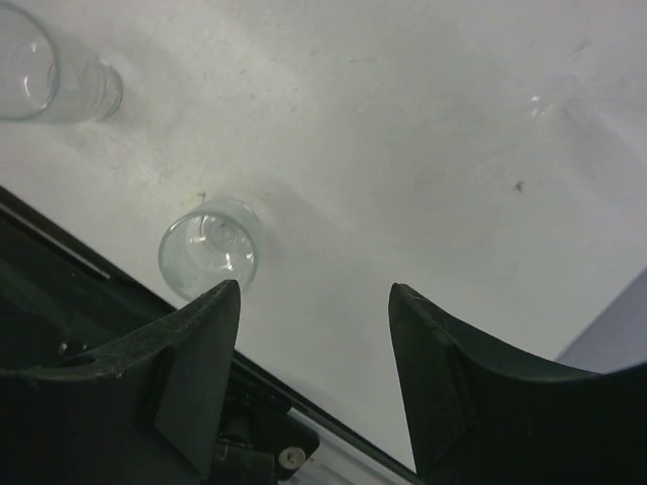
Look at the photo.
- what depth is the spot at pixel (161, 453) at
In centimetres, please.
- About 7.7 centimetres from the camera.
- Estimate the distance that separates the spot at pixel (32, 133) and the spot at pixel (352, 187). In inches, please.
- Around 11.3 inches, point to point.
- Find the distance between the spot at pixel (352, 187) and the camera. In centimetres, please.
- 38.3 centimetres or so.
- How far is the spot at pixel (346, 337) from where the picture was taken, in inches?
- Somewhere near 16.6 inches.
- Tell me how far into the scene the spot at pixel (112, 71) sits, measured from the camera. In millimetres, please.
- Looks like 327 millimetres.
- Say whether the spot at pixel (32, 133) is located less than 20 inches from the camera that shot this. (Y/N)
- Y
